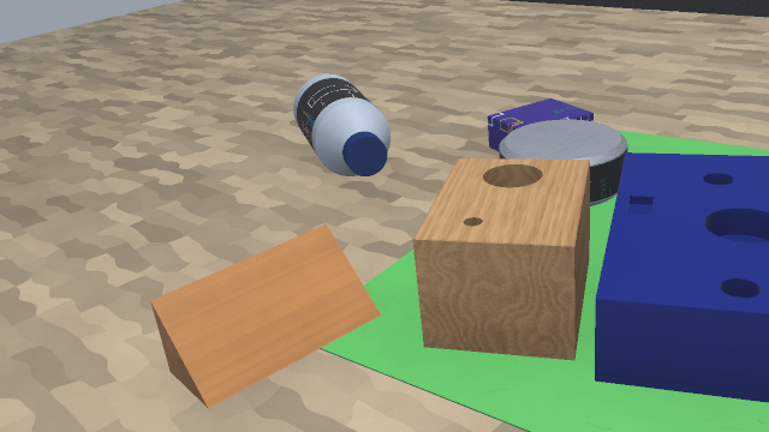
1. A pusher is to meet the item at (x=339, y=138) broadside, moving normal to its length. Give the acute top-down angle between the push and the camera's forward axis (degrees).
~74°
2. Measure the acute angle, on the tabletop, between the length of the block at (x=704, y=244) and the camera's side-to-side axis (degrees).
~70°
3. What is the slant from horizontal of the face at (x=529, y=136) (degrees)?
~0°
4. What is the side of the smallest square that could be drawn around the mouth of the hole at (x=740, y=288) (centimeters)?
~1.6 cm
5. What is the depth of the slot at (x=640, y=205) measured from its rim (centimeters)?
~0.5 cm
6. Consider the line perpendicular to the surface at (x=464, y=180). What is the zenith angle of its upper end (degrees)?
~0°
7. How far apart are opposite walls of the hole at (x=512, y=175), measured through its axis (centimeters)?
~3.1 cm
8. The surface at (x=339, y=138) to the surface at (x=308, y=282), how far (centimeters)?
~18.0 cm
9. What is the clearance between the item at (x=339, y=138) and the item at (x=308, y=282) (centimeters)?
~12.7 cm
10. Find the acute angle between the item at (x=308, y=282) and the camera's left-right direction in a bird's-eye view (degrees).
~39°
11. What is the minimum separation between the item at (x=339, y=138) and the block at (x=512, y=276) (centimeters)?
~11.4 cm
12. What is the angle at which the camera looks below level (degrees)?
~25°
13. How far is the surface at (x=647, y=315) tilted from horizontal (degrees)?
~90°
